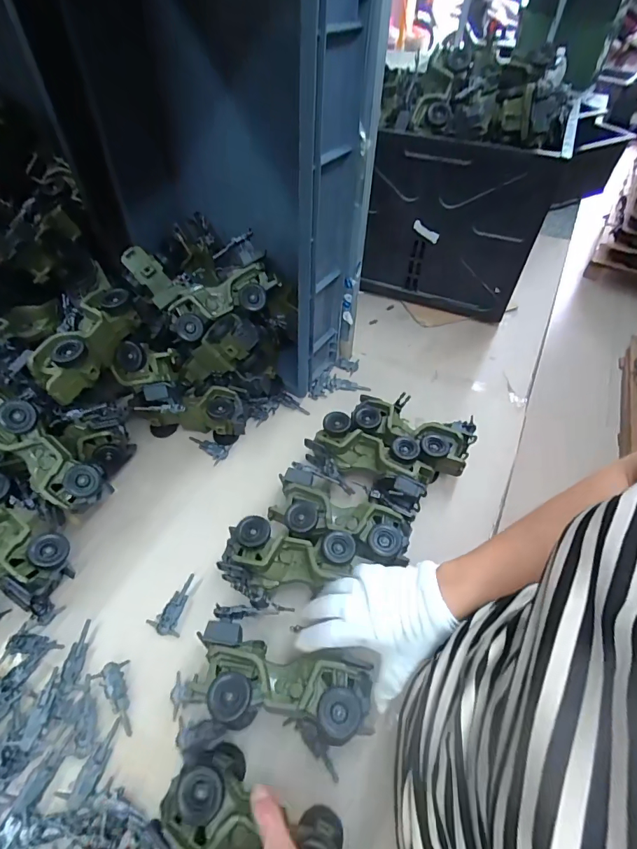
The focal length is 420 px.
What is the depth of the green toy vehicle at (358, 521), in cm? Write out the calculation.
Edge pixels: (269, 512), (411, 529)
Real size ≈ 20.6 cm
Size in the image = sqrt((411 - 269)^2 + (529 - 512)^2) = 143 px
Distance = focal length * real size / size in the image = 420 * 20.6 / 143 = 60.5 cm
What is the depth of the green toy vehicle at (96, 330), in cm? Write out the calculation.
Edge pixels: (124, 289), (47, 393)
Real size ≈ 18.2 cm
Size in the image = sqrt((124 - 47)^2 + (393 - 289)^2) = 129 px
Distance = focal length * real size / size in the image = 420 * 18.2 / 129 = 59.3 cm
